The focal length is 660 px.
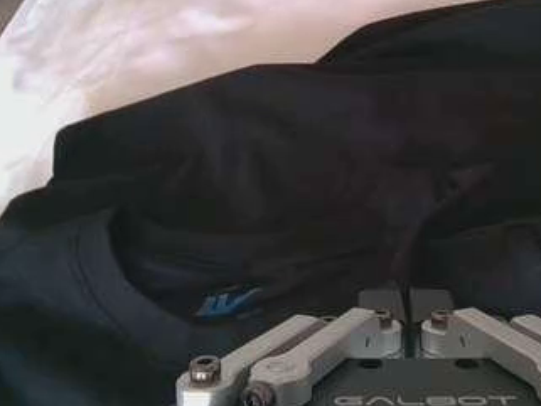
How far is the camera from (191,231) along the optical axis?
0.378 metres

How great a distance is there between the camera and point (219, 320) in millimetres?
339

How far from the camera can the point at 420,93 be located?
14.05 inches

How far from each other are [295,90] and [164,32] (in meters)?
0.207

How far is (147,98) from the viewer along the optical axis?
0.524m

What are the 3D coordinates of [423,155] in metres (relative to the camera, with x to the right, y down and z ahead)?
(0.080, -0.025, 0.337)

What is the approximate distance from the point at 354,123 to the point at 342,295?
4.20 inches

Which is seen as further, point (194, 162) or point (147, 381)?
point (194, 162)

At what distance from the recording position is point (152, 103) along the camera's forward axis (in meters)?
0.474

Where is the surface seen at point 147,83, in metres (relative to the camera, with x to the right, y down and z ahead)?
(-0.095, -0.095, 0.534)

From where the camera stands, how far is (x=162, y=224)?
1.316 feet

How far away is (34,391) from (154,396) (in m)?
0.068

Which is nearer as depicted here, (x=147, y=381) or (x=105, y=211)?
(x=147, y=381)

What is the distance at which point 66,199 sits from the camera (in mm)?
432

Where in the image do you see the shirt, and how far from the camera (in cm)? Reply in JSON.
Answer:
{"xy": [513, 147], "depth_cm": 30.8}

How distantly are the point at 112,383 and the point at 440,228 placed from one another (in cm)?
17.2

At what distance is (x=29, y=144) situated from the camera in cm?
60.1

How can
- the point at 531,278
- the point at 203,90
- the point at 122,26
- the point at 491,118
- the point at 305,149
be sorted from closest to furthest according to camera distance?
1. the point at 531,278
2. the point at 491,118
3. the point at 305,149
4. the point at 203,90
5. the point at 122,26
